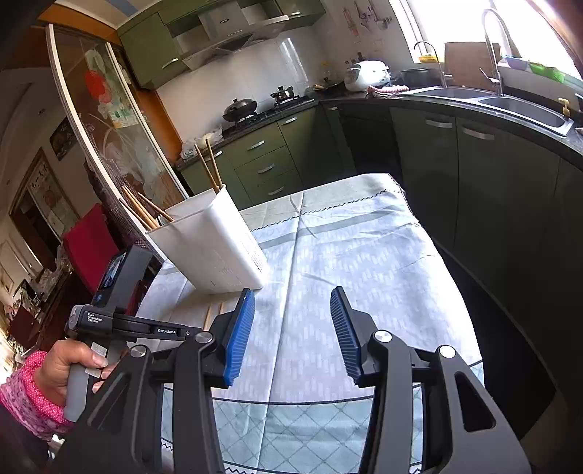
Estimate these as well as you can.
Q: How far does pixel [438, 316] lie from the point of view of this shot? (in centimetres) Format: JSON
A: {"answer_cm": 20.2}
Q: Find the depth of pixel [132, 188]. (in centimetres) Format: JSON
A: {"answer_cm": 95.6}
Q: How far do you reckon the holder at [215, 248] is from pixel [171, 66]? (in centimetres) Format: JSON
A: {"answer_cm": 195.0}
